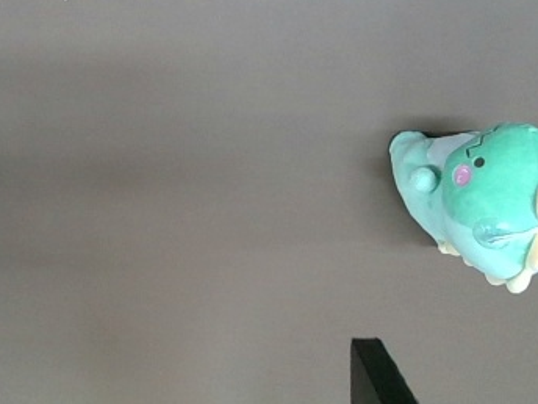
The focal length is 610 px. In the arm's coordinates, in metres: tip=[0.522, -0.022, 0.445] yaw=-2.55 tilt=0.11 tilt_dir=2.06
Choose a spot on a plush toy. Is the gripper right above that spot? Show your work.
Plush toy: at (496, 191)
Going straight down, the gripper lands at: (202, 90)
Gap right in the picture ≈ 0.224 m
Gap up in the picture ≈ -0.053 m
Picture right, in the arm's axes = (cos(yaw), sin(yaw)) = (cos(-2.55), sin(-2.55)) = (-0.830, -0.558)
Picture up, in the arm's axes = (-sin(yaw), cos(yaw)) = (0.558, -0.830)
Move = gap right · picture right + gap up · picture up = 0.224 · (-0.830, -0.558) + (-0.053) · (0.558, -0.830) = (-0.215, -0.081) m
Target = tip + move = (0.522, -0.022) + (-0.215, -0.081) = (0.307, -0.103) m
Distance to move = √((-0.215)² + (-0.081)²) = 0.230 m
Lined up (within 0.02 m)? 0.230 ≥ 0.02, so no
